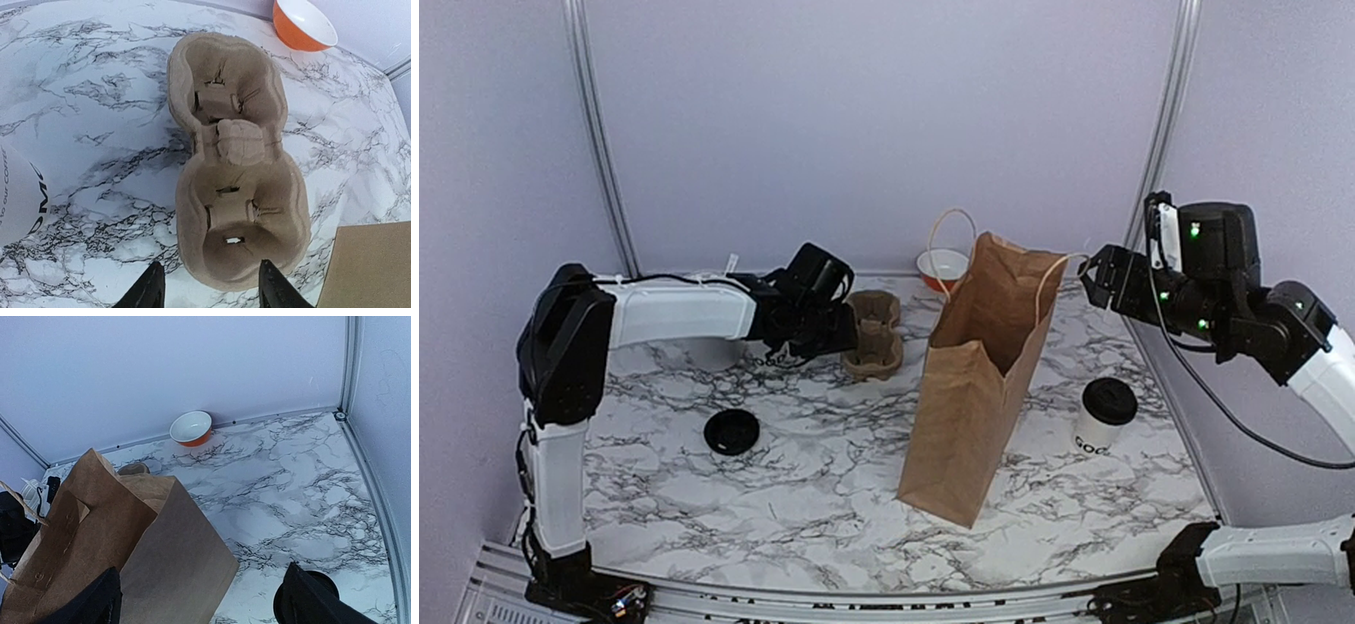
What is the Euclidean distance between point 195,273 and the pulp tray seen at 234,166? 79 millimetres
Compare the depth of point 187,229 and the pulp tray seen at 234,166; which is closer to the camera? point 187,229
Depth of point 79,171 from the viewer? 165 millimetres
